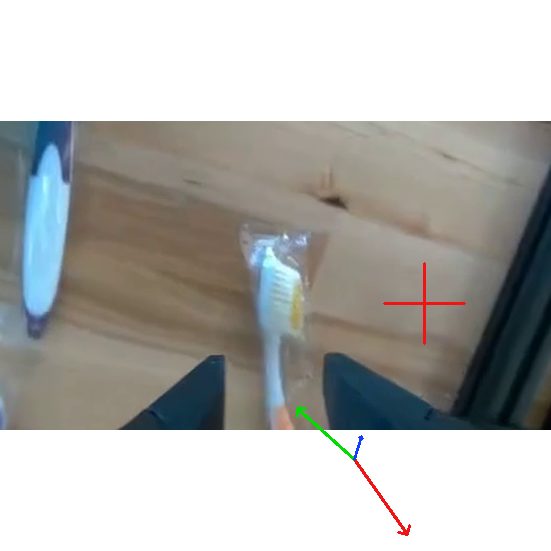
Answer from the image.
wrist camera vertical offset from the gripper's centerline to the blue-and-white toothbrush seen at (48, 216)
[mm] 29 mm up
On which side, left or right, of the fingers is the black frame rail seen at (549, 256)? Right
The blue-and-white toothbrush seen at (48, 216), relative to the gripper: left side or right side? Left
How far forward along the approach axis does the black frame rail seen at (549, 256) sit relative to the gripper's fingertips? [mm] About 89 mm
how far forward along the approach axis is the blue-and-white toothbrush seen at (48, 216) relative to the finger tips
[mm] About 57 mm
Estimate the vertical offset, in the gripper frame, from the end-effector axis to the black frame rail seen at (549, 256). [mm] 5 mm up
